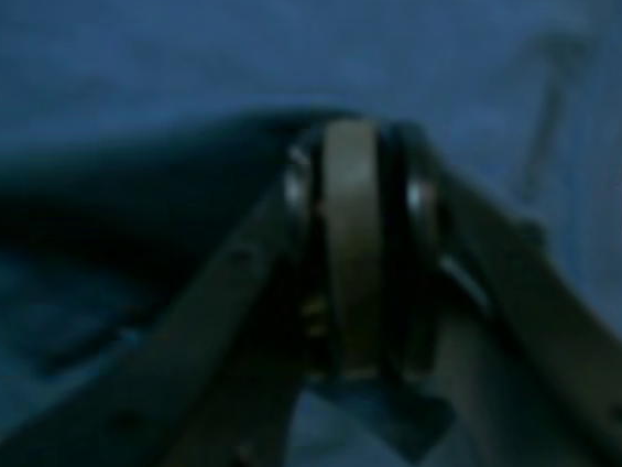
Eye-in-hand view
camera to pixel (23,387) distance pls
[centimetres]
18.6 cm.
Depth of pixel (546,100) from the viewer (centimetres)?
20.9 cm.
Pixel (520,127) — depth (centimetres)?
20.5 cm.
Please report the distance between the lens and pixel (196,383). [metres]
0.065 m.
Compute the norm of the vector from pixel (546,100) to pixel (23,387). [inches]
7.6 in.
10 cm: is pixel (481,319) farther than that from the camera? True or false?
False.
